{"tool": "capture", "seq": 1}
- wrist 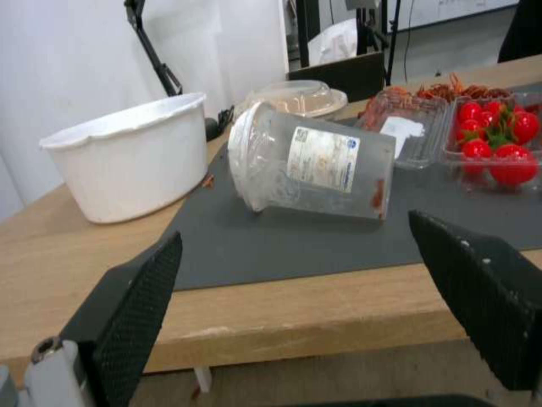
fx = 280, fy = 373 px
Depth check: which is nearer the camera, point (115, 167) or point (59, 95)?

point (115, 167)

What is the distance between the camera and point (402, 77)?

2.667m

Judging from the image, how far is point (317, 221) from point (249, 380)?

0.936m

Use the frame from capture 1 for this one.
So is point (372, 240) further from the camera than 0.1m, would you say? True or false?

true

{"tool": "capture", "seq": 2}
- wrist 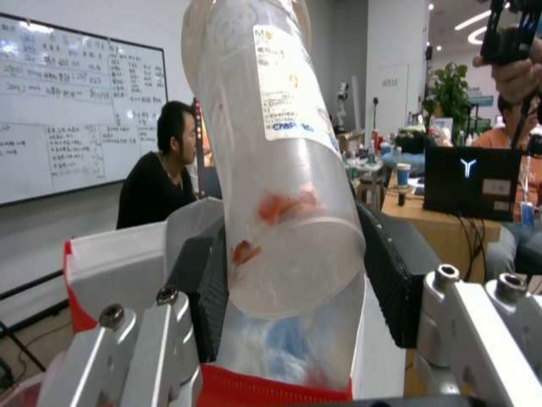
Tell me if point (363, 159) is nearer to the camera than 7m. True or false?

true

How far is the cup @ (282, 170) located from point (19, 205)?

2.690m

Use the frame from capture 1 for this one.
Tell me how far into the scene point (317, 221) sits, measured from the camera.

0.276m

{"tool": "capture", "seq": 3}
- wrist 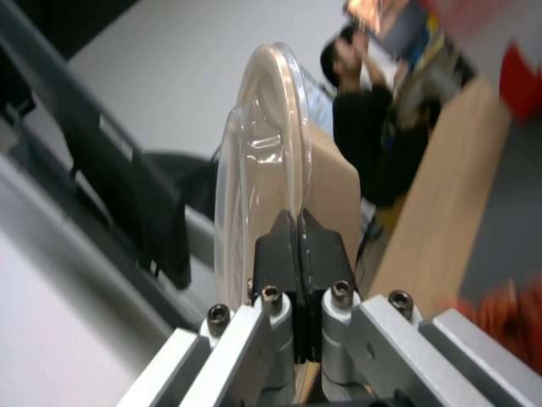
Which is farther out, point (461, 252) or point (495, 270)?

point (461, 252)

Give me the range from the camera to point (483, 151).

0.367m

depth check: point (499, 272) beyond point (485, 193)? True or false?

false

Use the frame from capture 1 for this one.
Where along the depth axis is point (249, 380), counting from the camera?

1.064m

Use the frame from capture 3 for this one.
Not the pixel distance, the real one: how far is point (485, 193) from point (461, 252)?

0.062m

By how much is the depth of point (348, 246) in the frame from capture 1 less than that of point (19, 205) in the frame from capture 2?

1.809m

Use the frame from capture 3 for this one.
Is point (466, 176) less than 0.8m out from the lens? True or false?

true

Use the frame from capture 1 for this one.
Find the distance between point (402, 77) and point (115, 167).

2.897m

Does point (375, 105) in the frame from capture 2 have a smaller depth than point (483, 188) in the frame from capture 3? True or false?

false

